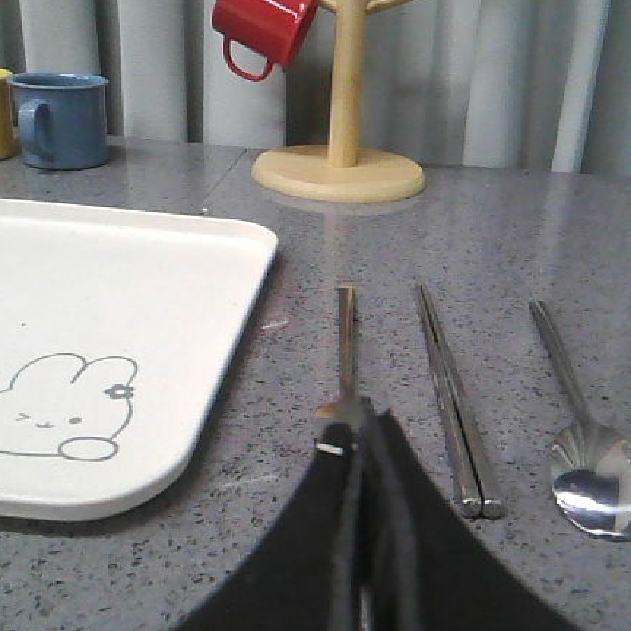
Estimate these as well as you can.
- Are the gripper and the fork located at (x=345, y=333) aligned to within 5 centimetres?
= No.
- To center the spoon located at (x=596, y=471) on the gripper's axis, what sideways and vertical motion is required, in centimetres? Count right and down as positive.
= [+8.7, +8.9]
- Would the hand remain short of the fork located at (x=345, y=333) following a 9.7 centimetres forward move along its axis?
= Yes.
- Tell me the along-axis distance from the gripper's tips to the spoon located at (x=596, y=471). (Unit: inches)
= 5.0
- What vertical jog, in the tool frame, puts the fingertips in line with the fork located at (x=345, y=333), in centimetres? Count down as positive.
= +7.9
